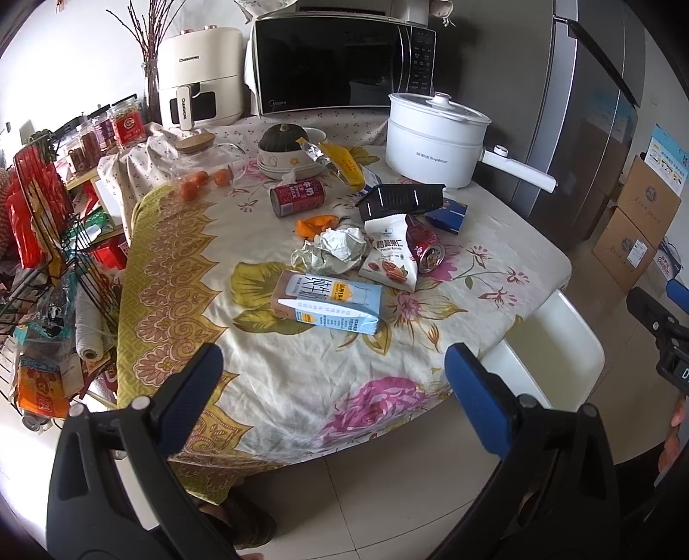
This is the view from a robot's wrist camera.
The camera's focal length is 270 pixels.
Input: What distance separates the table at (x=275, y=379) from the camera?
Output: 25 cm
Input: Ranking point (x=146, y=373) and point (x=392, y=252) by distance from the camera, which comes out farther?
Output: point (x=392, y=252)
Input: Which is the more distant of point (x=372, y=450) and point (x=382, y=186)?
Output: point (x=372, y=450)
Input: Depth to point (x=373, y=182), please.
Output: 46 cm
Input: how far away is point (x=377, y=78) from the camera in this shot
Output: 52 cm
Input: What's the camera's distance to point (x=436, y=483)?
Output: 38 cm
